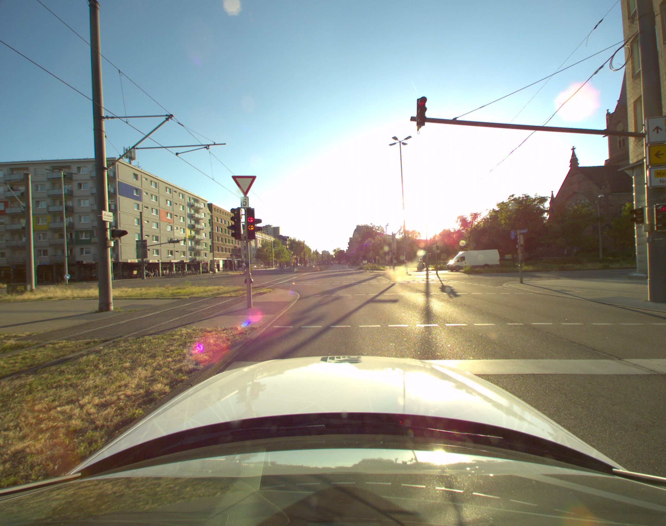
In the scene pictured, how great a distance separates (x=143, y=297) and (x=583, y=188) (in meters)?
94.2

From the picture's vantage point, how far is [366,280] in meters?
20.1

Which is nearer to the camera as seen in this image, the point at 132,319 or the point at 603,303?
the point at 132,319

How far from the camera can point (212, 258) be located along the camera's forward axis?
74655mm

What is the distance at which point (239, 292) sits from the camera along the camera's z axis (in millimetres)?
14441

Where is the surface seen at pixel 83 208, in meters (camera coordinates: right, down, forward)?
(-43.96, -8.98, 43.17)

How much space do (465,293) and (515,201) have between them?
4116cm

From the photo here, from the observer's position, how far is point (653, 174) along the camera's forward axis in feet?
26.5

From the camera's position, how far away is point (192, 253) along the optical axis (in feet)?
211

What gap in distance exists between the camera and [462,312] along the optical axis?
7.34m

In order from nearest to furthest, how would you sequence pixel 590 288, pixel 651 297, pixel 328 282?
pixel 651 297
pixel 590 288
pixel 328 282

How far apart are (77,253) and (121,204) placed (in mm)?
10989

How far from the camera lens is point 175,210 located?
2297 inches

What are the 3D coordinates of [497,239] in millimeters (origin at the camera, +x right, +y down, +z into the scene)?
(35593, -4865, 55682)

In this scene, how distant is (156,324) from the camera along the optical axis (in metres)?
6.93

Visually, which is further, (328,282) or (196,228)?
(196,228)

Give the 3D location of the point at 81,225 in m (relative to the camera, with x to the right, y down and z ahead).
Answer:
(-44.44, -6.20, 43.22)

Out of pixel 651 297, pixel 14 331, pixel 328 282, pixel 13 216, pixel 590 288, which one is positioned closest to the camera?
pixel 14 331

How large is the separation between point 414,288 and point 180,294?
41.5 ft

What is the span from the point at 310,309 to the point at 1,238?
2693 inches

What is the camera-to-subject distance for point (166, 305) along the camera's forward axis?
10151 mm

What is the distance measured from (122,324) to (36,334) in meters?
1.58

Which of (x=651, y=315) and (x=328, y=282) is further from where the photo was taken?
(x=328, y=282)
